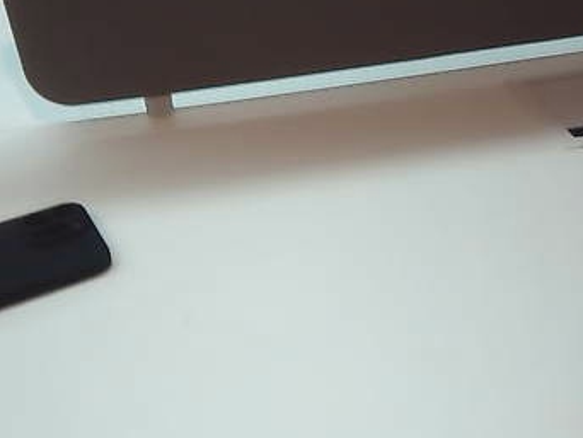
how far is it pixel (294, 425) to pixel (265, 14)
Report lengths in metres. about 0.358 metres
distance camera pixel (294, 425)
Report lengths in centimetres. about 40.3 centimetres
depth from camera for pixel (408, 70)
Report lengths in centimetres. about 72.3 centimetres
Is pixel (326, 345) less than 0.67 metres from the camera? yes
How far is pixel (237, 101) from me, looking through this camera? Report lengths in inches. about 27.2 inches
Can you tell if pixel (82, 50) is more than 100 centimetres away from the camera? no
